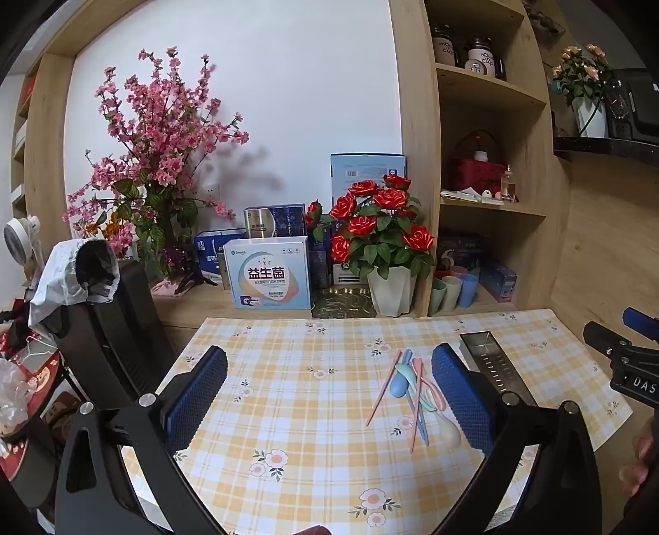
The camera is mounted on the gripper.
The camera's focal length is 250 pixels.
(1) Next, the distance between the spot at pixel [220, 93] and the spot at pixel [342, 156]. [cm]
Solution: 61.9
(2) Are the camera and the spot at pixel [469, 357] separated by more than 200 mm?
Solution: yes
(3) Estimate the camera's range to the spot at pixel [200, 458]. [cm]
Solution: 31.4
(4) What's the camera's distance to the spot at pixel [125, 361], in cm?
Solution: 55.6
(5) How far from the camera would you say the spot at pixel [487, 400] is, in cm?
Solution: 6.6
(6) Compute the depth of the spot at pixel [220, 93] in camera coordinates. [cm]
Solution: 80.6
